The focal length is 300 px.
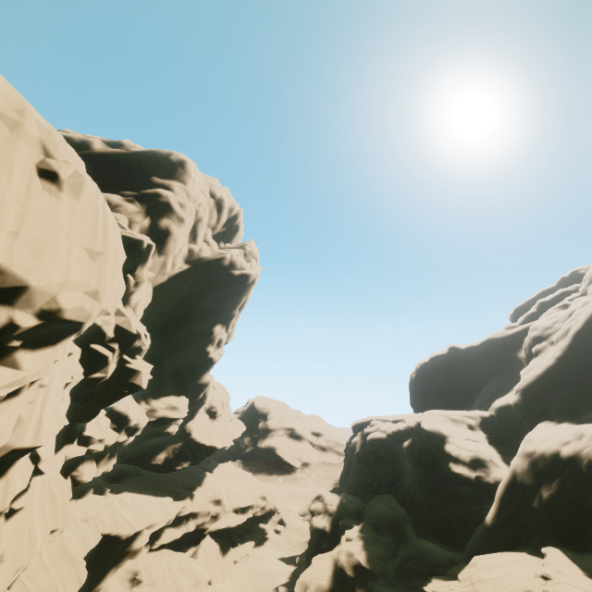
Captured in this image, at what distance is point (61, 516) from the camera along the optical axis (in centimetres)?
1365

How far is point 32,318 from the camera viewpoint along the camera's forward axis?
25.4 ft

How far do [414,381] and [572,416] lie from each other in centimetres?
3255

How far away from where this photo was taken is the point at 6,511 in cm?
995

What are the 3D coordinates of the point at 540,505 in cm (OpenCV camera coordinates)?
(1754, 1502, 2122)

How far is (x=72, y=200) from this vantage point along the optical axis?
34.4ft

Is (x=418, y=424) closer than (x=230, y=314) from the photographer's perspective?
Yes

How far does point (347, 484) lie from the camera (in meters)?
41.6

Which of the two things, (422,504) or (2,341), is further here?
(422,504)

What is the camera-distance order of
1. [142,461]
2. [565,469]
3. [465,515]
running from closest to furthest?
[565,469], [465,515], [142,461]

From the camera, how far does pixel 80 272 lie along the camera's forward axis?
8.90 metres

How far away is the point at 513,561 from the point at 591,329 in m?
25.2

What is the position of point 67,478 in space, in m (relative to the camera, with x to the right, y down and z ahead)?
(-15.43, 12.36, 20.03)

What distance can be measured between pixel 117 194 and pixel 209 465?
5847cm

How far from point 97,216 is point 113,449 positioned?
81.3ft

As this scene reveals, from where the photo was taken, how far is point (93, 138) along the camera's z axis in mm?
27125

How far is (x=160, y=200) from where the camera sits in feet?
86.3

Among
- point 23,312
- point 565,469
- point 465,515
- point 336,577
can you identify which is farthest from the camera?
point 465,515

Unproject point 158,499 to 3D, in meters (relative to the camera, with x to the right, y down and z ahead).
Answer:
(-15.56, 23.11, 33.53)

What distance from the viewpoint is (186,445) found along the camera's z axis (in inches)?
1580

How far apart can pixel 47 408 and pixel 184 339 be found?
27.3 meters

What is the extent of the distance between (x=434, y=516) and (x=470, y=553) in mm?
7169

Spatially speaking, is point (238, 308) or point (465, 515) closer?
point (465, 515)
